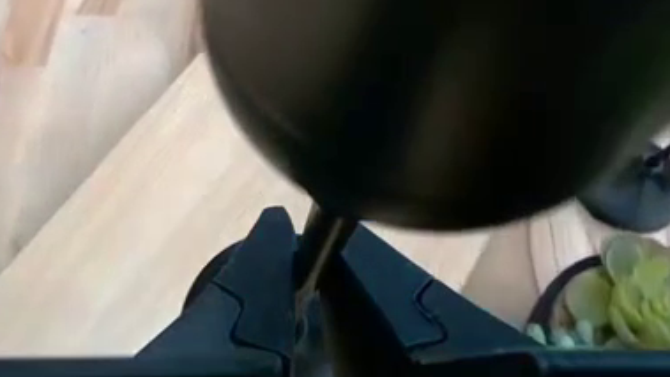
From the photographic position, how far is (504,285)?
35.7 cm

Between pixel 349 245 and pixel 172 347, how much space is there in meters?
0.037

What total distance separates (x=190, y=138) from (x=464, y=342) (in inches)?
10.84

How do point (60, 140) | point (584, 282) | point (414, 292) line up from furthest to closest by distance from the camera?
point (60, 140)
point (584, 282)
point (414, 292)

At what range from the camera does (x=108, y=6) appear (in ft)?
1.311

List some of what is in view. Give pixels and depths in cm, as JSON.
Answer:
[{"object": "thin stem", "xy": [315, 252], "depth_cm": 9.0}]

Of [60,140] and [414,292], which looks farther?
[60,140]

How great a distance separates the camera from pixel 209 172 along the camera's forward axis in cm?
31.3

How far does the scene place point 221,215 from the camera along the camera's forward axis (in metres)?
0.304

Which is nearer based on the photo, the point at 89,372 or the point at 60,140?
the point at 89,372

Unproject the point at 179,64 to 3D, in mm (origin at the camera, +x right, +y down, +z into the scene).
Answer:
(-109, -86, 387)

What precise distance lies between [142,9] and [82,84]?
74mm

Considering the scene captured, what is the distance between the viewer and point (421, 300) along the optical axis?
73 mm

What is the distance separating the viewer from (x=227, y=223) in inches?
11.91

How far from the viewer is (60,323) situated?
27.1 cm

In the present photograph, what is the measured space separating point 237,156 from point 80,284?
0.348 ft

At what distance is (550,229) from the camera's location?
14.77 inches

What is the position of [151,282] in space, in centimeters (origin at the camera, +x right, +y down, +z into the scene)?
(-9.3, 4.7, 28.5)
